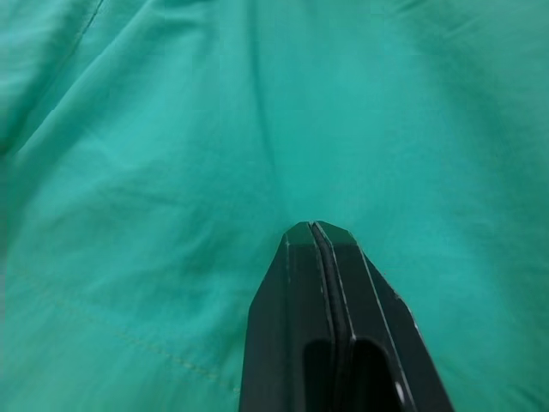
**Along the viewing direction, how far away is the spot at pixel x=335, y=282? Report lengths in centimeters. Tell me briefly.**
Roughly 6.6 centimeters from the viewpoint.

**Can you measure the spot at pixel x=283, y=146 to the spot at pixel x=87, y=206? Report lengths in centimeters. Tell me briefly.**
Roughly 6.0 centimeters.

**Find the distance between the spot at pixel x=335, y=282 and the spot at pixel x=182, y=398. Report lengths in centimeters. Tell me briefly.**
About 4.8 centimeters, straight-line.

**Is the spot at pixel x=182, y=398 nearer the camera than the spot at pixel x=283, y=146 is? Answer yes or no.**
yes

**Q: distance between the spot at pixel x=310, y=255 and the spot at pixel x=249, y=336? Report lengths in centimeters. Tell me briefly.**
It comes to 2.1 centimeters.

